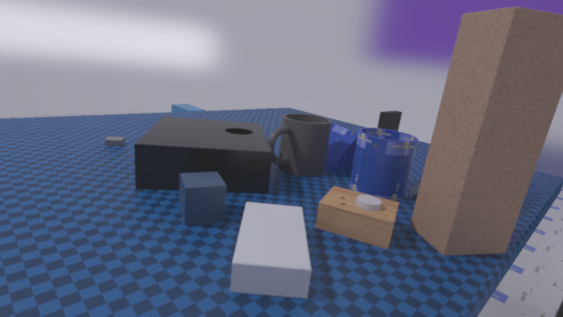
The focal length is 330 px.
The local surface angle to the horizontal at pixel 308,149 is 89°.
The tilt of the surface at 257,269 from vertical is 1°.
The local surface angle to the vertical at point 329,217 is 0°.
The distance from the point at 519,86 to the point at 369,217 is 15.9 centimeters.
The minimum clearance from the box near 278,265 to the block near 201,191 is 2.0 centimeters.
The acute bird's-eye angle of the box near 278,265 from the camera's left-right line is 90°.
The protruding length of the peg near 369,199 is 0.6 centimeters.
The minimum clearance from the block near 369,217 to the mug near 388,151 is 6.1 centimeters.
